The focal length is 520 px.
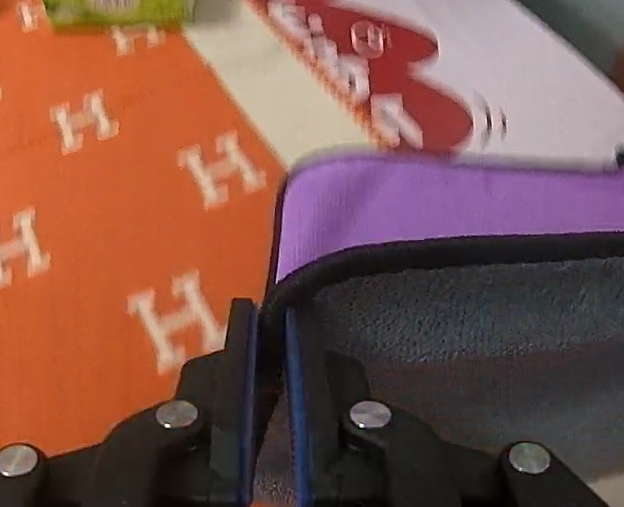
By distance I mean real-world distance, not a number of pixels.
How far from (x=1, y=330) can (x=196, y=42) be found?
0.273 m

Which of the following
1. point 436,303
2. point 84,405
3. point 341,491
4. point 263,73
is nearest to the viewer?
point 341,491

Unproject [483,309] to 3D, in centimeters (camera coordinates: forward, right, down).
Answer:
(12.3, 4.2, 1.5)

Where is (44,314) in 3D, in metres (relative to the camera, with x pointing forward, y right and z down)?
(0.269, -0.153, 0.040)

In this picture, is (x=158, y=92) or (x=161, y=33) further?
(x=161, y=33)

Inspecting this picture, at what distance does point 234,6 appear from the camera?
420 millimetres

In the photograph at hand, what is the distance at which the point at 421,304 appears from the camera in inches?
4.93

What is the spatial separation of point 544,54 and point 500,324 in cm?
40.8

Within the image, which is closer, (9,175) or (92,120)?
(9,175)

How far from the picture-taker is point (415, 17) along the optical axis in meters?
0.436

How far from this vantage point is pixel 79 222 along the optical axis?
301mm

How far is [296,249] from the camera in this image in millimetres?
294

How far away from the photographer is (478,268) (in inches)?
5.10

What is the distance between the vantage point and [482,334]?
0.406ft

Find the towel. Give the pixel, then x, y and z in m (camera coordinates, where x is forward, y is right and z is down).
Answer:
[448,199], at (0.327, 0.090, -0.033)

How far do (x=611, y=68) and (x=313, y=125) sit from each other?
1.188ft

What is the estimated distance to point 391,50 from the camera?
0.407 meters

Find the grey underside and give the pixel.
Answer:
(557, 354)

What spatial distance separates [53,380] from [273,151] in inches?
7.96
